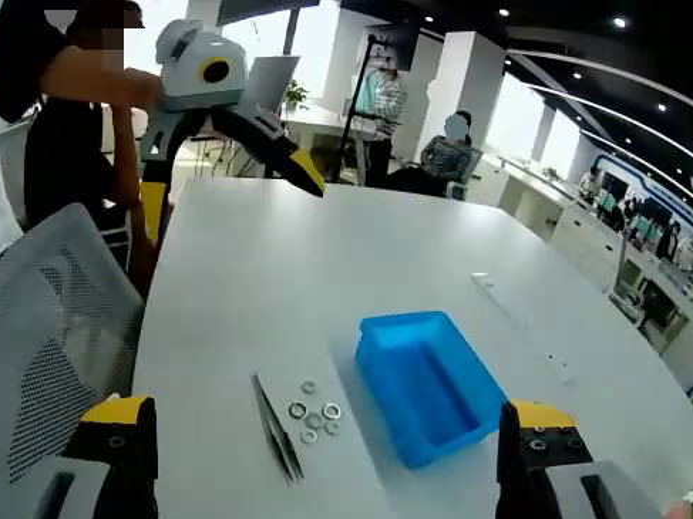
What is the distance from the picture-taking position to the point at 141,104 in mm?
236

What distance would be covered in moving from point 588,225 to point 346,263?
2.483m

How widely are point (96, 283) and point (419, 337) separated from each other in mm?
400

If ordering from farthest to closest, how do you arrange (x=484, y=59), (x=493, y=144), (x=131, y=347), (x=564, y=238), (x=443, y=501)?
(x=493, y=144)
(x=484, y=59)
(x=564, y=238)
(x=131, y=347)
(x=443, y=501)

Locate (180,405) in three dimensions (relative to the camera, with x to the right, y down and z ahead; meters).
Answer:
(-0.158, 0.140, 0.231)

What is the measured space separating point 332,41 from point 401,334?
4.294 metres

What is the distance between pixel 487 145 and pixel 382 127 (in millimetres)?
2986

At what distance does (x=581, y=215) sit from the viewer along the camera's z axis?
2097 mm

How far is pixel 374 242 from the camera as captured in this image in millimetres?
608

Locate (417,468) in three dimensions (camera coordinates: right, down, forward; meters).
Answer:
(0.072, 0.201, 0.234)

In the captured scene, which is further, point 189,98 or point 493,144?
point 493,144

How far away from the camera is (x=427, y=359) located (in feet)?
1.189

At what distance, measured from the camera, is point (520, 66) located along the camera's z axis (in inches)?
146.50

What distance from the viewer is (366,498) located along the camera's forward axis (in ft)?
0.659

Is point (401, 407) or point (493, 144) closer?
point (401, 407)

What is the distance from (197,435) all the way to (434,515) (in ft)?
0.753

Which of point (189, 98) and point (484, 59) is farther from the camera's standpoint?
point (484, 59)

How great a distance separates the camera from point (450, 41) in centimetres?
344.9

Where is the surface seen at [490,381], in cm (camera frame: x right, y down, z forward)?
(16.0, 13.3, 28.5)

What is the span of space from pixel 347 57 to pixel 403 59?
8.214 ft

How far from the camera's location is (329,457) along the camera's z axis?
0.231 m

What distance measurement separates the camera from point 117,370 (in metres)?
0.239

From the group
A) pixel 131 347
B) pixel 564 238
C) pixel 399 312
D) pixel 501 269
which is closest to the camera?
pixel 131 347
